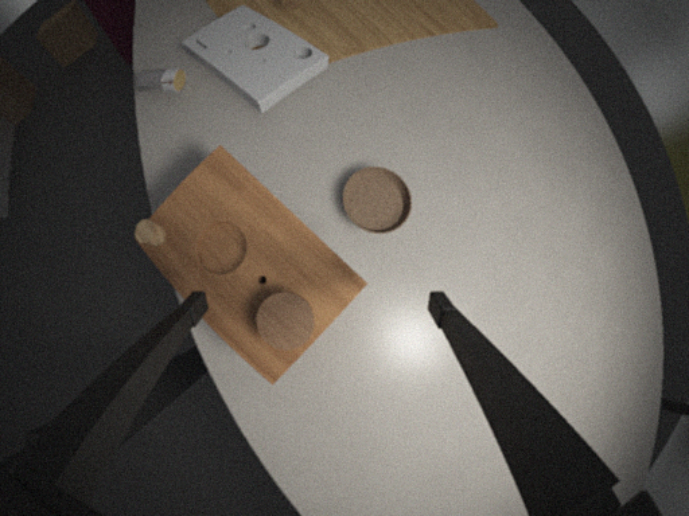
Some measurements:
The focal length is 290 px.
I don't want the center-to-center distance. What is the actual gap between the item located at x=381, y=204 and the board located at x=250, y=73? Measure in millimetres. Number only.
105
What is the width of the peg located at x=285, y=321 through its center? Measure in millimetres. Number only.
33
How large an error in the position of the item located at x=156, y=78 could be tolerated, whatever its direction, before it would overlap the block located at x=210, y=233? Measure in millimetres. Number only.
123
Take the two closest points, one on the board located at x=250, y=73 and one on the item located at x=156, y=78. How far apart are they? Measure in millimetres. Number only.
20
